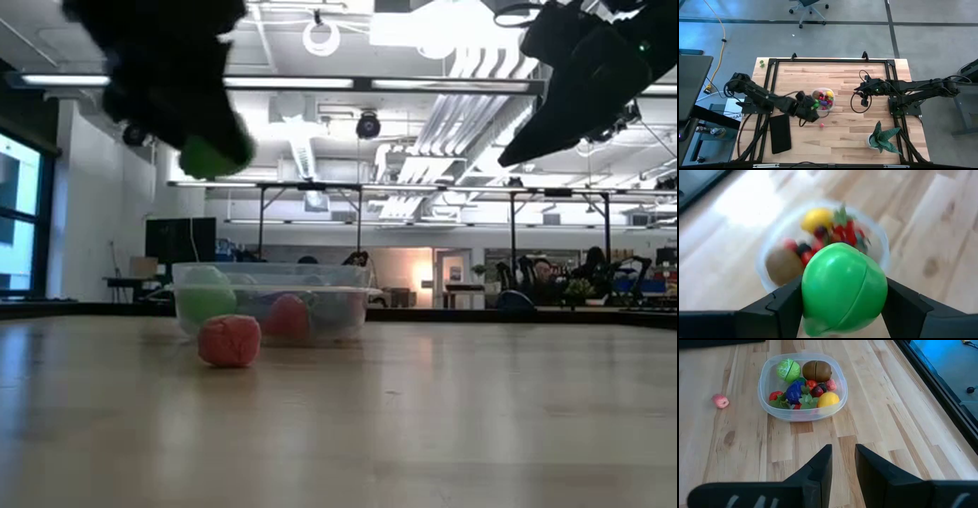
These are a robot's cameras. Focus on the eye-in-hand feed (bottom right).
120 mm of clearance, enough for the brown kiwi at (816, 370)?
Yes
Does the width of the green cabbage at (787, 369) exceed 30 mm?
Yes
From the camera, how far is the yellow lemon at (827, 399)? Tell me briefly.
Relative to the camera, the yellow lemon at (827, 399) sits at a depth of 286 mm.
